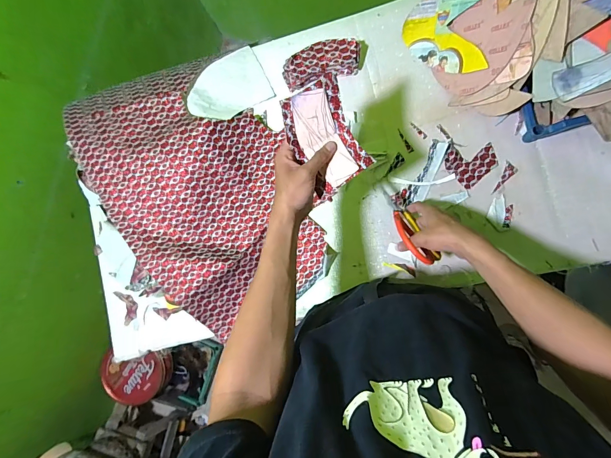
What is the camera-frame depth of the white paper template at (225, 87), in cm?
71.0
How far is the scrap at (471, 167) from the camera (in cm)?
64.5
